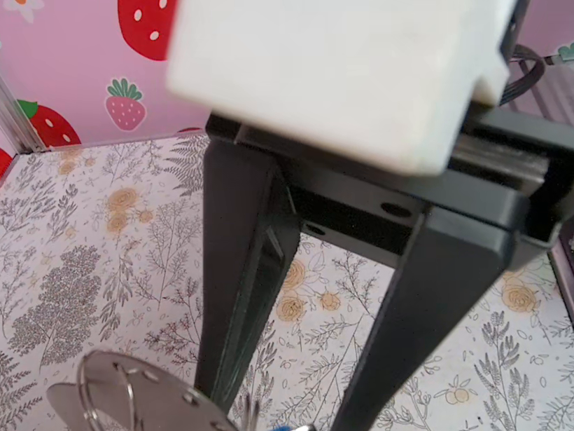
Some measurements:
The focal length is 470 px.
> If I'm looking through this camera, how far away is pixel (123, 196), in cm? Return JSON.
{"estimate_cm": 62.4}
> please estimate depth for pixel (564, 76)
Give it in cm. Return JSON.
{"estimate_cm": 62.9}
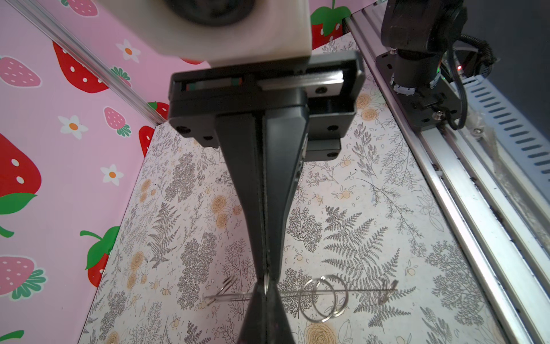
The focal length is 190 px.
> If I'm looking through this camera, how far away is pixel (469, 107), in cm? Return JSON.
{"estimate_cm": 29.4}
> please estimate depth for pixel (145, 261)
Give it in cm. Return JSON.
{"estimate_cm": 44.4}
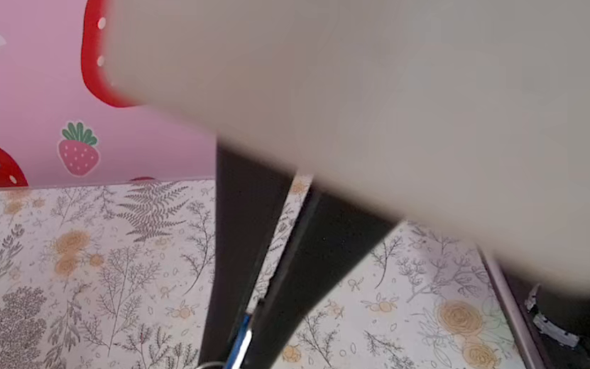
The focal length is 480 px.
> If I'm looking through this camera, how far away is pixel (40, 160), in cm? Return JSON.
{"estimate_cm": 71.9}
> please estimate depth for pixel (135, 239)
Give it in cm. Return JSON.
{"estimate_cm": 57.4}
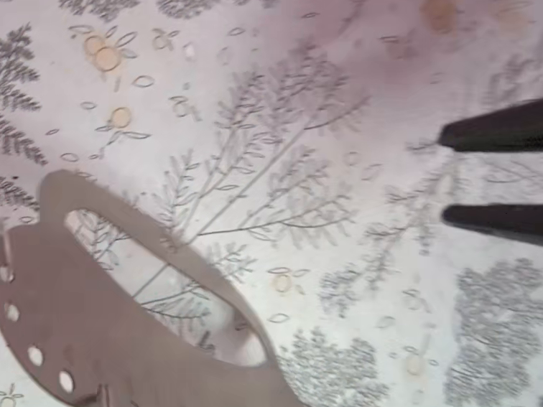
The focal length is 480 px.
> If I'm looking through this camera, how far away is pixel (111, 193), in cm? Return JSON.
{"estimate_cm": 19.0}
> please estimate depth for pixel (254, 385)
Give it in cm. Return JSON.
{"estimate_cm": 20.0}
